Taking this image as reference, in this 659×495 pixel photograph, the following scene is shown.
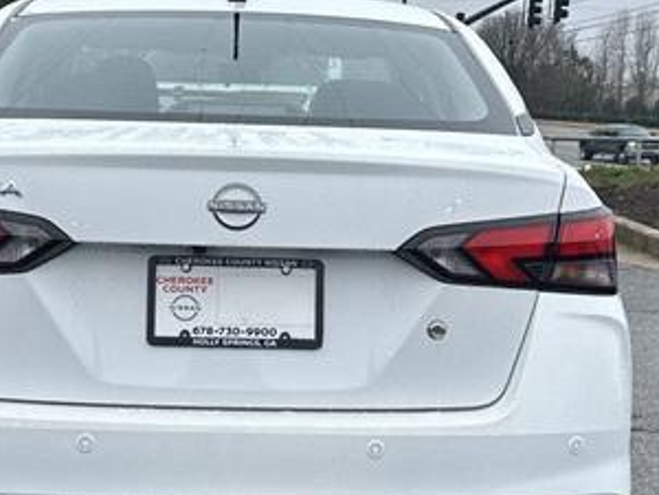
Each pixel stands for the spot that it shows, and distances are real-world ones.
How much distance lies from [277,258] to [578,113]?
247 ft

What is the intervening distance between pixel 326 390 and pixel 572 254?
2.02ft

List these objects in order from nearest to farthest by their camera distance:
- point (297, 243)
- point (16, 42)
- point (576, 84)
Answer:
point (297, 243) → point (16, 42) → point (576, 84)

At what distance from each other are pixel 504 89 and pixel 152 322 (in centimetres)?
140

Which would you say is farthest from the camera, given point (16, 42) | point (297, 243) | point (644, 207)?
point (644, 207)

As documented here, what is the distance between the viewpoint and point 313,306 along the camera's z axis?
2.76 metres

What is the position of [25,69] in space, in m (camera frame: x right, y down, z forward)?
(-0.81, -0.47, 3.54)

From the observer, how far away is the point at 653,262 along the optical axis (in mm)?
11448

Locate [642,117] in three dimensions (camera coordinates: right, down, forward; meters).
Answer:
(18.74, -7.71, 81.21)

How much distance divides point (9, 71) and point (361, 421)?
57.8 inches

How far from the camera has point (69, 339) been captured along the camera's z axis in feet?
8.95

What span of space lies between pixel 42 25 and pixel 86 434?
5.18 feet

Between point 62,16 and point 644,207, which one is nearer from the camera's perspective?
point 62,16

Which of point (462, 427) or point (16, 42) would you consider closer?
point (462, 427)

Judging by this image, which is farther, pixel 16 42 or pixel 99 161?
pixel 16 42

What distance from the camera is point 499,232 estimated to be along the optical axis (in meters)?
2.82

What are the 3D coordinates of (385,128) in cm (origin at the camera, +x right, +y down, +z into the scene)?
(13, -29, 325)

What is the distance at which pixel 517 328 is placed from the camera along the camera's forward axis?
2.84 meters

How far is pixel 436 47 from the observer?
12.9 ft

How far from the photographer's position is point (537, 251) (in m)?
2.85

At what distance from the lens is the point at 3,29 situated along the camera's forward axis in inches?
150

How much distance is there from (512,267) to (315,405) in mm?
514

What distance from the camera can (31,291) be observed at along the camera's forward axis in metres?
2.73
